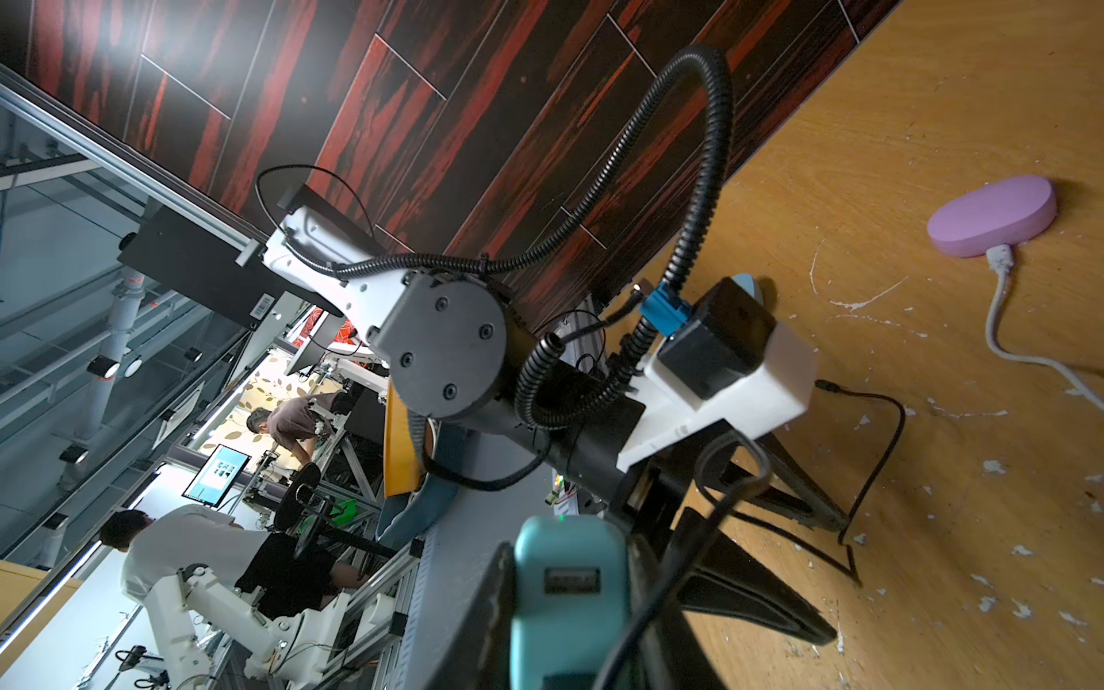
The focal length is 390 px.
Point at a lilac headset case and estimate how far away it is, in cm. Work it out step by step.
Location: (1002, 214)
Endpoints: (984, 187), (1001, 243)
Apparent size = sqrt((1001 - 984)**2 + (243 - 187)**2) = 59 px
Real size ~ 4.1 cm
Distance = focal length * real size / apparent size = 390 * 4.1 / 59 = 27.1 cm
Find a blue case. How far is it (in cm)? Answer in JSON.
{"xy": [569, 619], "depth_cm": 7.6}
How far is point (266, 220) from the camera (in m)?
0.645
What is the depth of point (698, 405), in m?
0.155
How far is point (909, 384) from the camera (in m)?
0.267
